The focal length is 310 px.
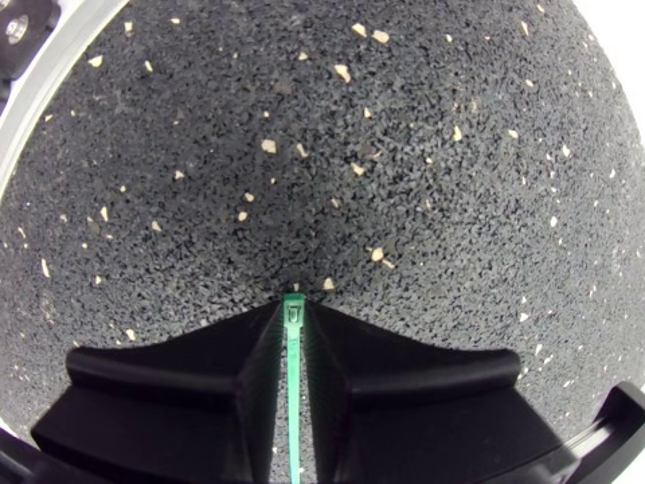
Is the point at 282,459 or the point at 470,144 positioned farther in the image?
the point at 282,459

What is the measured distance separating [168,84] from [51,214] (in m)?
0.09

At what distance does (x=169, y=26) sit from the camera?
9.0 cm

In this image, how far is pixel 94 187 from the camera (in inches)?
4.03

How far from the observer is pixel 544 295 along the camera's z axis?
12.8cm

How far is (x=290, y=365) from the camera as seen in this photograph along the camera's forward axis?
0.12 m

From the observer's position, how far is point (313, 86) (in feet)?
0.33

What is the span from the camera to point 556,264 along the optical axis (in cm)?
12.5

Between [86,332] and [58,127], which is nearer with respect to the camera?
[58,127]

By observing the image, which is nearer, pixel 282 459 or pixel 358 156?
pixel 358 156

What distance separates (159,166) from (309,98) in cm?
6.3

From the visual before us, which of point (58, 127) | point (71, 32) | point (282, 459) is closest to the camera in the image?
point (71, 32)

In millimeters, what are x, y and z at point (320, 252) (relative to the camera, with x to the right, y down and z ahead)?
(-1, 4, 115)

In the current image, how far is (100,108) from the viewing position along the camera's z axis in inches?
3.72

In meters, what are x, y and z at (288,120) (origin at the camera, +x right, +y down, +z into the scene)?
(-0.012, -0.044, 0.103)

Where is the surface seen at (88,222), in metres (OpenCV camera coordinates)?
(-0.102, -0.007, 0.105)

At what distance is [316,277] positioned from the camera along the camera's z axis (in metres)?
0.12

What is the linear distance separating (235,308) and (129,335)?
58mm

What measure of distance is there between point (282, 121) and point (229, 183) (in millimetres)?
30

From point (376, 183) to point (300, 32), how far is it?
0.213 ft

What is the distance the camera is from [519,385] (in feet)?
0.47

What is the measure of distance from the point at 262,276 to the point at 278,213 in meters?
0.03

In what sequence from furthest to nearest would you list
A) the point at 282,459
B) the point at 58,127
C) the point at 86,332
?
the point at 282,459, the point at 86,332, the point at 58,127
